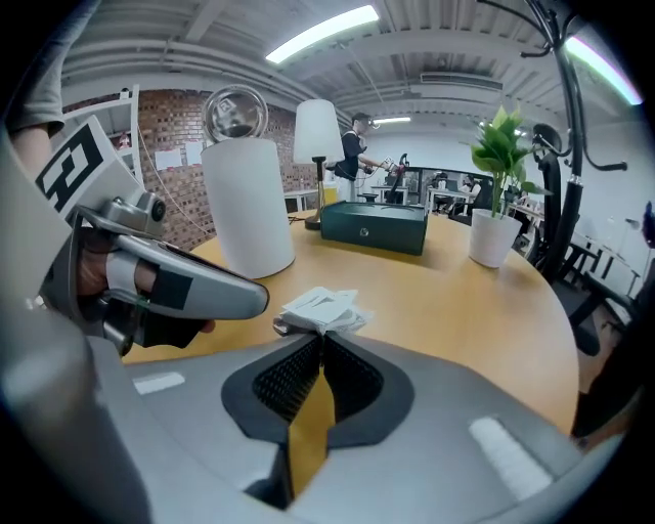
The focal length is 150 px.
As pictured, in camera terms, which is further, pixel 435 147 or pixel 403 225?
pixel 435 147

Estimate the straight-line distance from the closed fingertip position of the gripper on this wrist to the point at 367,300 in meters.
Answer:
0.11

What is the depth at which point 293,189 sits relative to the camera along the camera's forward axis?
2844 millimetres

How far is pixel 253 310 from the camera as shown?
0.319 ft

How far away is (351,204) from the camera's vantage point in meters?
0.45

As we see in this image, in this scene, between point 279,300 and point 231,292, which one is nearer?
point 231,292

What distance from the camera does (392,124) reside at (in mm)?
3360

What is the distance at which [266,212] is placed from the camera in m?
0.22

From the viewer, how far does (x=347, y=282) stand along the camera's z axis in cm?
23.0

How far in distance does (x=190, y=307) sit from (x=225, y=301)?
0.02 m

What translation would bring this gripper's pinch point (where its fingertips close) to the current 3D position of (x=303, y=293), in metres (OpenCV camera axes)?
(-0.026, -0.002, 0.108)

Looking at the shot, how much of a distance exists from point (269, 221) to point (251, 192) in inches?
2.03

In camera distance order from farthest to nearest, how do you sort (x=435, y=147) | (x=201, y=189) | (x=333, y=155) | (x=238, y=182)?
(x=435, y=147) > (x=201, y=189) > (x=333, y=155) > (x=238, y=182)

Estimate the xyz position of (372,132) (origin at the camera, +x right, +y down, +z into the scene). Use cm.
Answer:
(132.9, -365.4, 373.0)

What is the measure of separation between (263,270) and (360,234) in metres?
0.21

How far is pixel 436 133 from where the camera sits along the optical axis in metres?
2.92

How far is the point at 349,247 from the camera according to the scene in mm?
344

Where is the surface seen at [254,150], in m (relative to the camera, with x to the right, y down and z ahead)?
(-0.101, -0.149, 0.181)

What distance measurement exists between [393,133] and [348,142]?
3.27 m

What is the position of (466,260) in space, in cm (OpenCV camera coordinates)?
(28.6, 0.7, 25.5)

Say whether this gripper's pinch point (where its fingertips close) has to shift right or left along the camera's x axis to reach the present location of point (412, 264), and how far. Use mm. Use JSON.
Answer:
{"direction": "right", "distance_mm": 163}

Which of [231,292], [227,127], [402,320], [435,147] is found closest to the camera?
[231,292]

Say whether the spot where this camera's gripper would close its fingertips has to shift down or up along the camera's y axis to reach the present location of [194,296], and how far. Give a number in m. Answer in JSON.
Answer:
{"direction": "up", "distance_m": 0.032}

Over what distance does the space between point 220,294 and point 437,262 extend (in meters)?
0.33

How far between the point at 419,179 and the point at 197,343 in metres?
5.42

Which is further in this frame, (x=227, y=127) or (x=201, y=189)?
(x=201, y=189)

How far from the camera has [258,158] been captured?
18.9 cm
